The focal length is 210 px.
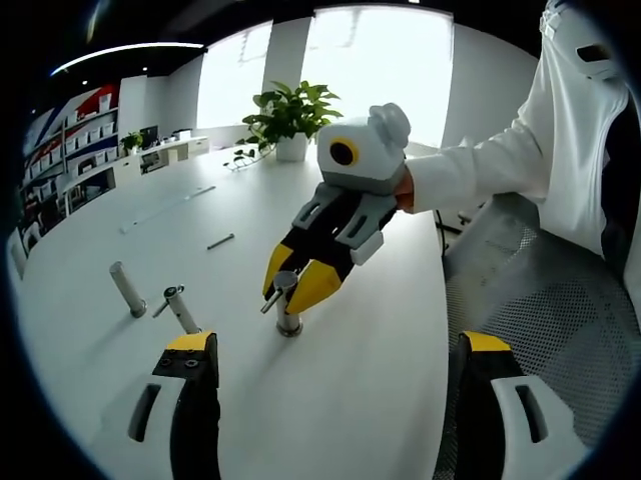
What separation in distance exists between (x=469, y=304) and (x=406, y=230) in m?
0.204

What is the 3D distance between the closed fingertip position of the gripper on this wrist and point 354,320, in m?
0.098

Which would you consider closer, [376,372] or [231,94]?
[376,372]

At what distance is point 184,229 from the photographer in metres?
0.314

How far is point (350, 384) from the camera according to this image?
14.9cm

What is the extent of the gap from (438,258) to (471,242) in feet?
0.211

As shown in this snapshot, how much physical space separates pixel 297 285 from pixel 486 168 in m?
0.266

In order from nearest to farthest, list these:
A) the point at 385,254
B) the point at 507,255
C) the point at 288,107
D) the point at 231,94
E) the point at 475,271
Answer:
the point at 507,255, the point at 475,271, the point at 385,254, the point at 288,107, the point at 231,94

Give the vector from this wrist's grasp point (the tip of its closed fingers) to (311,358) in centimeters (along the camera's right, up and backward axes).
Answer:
(-2.4, -4.3, -5.2)

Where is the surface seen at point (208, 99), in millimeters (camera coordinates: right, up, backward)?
(-2258, 2602, -2623)

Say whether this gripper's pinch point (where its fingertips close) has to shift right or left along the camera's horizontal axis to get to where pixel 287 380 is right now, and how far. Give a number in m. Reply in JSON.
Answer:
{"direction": "left", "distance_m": 0.042}

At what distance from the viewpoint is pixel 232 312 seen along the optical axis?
0.195 meters

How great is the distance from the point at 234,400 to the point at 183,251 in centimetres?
23.7

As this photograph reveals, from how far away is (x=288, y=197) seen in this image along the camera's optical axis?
474 millimetres

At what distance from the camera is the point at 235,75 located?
2.281m

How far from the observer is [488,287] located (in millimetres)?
218

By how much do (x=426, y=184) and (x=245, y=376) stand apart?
0.265 m

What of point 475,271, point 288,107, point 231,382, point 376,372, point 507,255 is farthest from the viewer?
point 288,107

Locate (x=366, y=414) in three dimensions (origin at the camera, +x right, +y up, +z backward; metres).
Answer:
(0.025, -0.134, -0.126)

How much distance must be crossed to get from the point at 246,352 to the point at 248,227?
231 mm

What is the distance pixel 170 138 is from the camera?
2397 millimetres

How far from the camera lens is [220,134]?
9.324 ft

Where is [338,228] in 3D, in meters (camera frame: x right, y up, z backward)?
(0.003, 0.015, -0.205)

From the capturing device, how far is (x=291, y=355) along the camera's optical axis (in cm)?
16.7

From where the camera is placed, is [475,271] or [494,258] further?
[475,271]

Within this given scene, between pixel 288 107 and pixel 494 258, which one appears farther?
pixel 288 107

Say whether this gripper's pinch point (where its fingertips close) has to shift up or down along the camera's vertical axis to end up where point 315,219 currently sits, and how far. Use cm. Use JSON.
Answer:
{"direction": "up", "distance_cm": 8.1}
